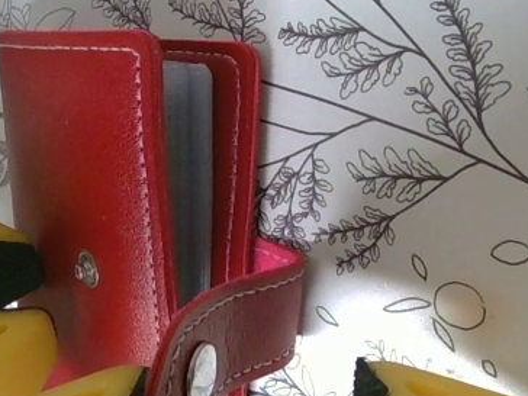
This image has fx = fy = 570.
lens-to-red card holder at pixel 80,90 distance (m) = 0.112
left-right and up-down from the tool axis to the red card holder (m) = 0.034 left / 0.039 up
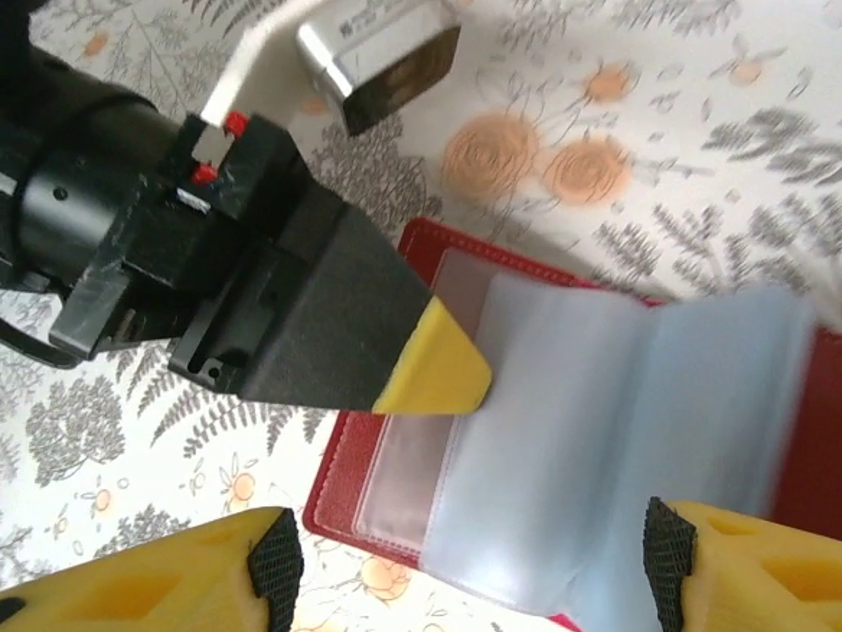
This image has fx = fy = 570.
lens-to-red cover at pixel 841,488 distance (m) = 0.149
